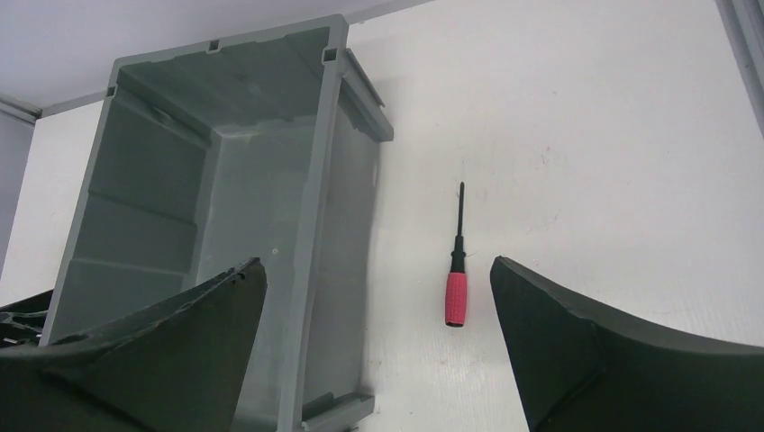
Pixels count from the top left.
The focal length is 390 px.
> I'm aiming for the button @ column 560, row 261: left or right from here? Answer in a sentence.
I don't see any button in this image.
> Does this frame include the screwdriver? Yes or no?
yes
